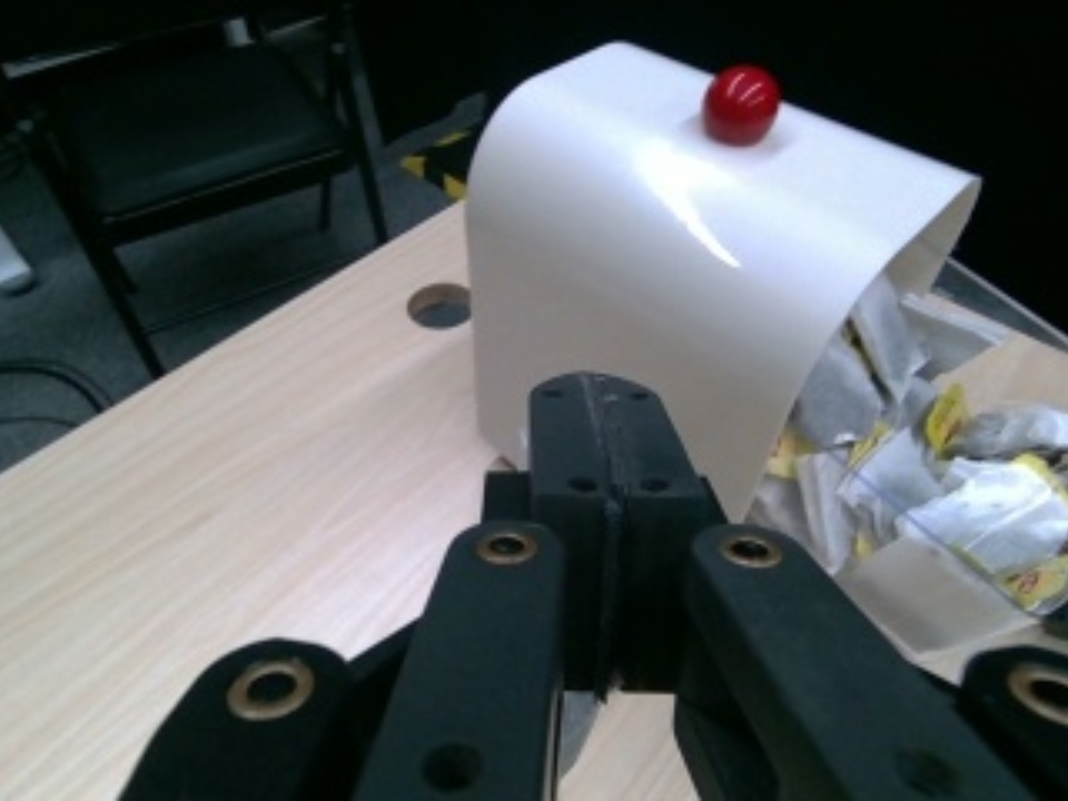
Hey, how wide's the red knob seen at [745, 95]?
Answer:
2.5 cm.
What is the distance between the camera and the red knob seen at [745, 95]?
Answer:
24.1 cm.
